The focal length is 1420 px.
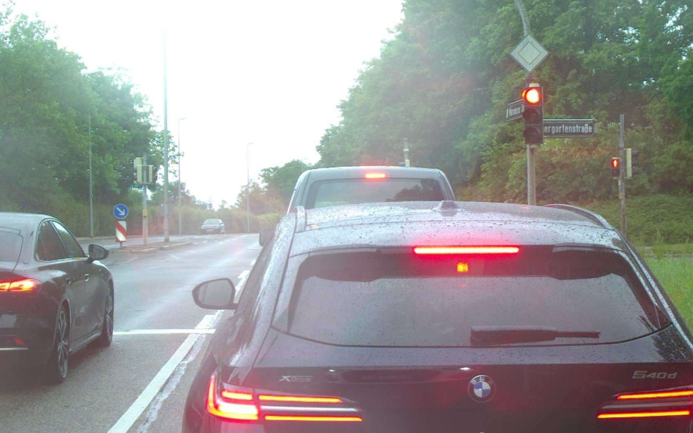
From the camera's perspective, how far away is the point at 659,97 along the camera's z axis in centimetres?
5717

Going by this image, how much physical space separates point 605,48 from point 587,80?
5.17ft

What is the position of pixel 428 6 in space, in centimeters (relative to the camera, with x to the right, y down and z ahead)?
(397, -1015, 6901)

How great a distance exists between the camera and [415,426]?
4.19 m

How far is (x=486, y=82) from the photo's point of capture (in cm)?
6638

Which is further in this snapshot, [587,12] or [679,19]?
[587,12]

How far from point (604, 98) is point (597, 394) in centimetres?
5568

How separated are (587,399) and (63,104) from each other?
77.8 meters

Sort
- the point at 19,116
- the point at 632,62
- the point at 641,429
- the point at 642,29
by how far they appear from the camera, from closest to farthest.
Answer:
the point at 641,429 → the point at 642,29 → the point at 632,62 → the point at 19,116

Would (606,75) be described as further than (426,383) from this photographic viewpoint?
Yes

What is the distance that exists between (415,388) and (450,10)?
6333 centimetres

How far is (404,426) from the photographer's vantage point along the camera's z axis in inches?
165

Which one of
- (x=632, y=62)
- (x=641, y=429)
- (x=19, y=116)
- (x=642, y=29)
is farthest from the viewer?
(x=19, y=116)

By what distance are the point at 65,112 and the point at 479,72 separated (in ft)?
84.3

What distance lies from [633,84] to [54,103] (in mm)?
33362

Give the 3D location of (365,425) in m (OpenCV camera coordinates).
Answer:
(0.06, 0.61, 4.18)

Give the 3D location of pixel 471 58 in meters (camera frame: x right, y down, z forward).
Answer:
(5.68, -7.11, 64.43)

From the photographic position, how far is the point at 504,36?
61852mm

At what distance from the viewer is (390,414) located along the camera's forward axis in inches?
164

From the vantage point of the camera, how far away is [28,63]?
79626mm

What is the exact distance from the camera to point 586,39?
59988 millimetres

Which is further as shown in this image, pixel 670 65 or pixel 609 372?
pixel 670 65

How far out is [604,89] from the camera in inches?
2416
